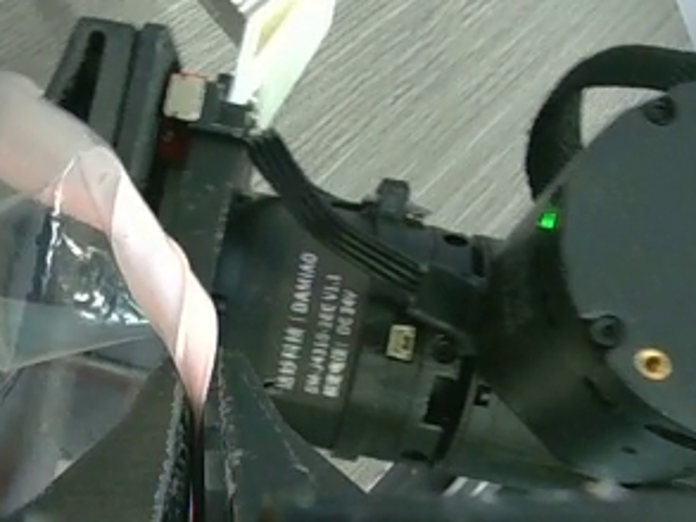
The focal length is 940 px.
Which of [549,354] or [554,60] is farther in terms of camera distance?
[554,60]

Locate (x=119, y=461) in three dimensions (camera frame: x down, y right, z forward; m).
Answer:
(0.021, -0.024, 0.097)

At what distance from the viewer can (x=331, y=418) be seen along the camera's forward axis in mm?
198

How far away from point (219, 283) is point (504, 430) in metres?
0.067

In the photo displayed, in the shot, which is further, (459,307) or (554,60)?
(554,60)

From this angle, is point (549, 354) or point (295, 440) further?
point (549, 354)

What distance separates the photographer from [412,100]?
406 mm

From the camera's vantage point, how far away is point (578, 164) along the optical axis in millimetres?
140

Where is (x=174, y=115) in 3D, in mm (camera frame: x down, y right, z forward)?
(-29, -35, 183)

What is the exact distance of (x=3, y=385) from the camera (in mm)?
179

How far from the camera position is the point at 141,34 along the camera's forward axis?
0.176m

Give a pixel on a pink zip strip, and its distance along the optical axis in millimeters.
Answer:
(150,278), 146 millimeters

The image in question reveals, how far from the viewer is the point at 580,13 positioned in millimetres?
489

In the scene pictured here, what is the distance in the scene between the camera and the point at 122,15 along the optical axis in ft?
1.032

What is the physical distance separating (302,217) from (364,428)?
0.154 ft

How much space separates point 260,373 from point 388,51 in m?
0.235

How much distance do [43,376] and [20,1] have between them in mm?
163

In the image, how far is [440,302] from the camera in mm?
189
